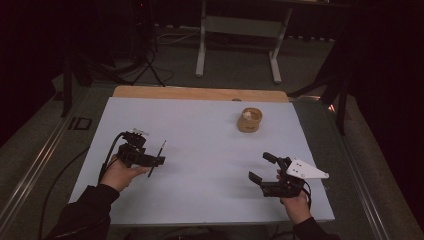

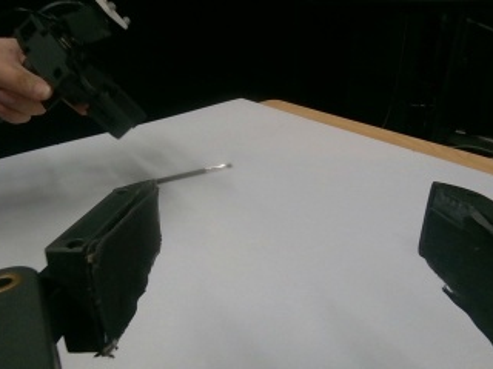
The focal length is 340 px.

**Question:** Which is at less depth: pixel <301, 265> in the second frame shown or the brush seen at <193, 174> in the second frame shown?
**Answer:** Pixel <301, 265> in the second frame shown.

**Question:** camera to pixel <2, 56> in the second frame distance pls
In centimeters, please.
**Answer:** 32.8 cm.

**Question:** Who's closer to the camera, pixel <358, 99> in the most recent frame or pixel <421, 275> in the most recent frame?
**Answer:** Pixel <421, 275> in the most recent frame.

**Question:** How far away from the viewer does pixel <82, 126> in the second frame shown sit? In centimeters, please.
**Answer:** 108.4 cm.

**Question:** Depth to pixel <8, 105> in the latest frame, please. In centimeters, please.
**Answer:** 34.3 cm.

